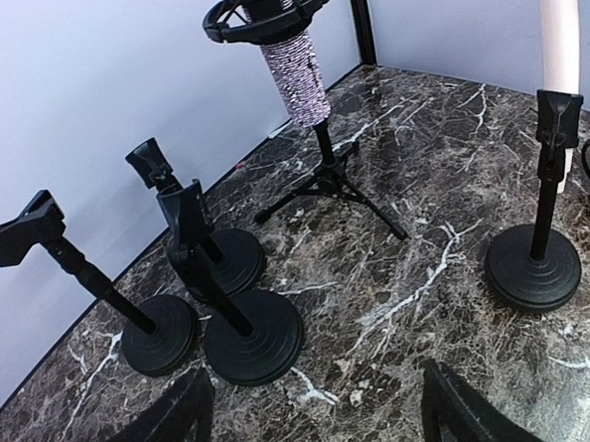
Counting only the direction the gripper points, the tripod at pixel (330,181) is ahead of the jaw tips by 32.5 centimeters.
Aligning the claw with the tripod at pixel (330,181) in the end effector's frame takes 2.1 centimeters to the right and 5.4 centimeters down.
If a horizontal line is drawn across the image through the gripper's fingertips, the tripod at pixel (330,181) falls above it.
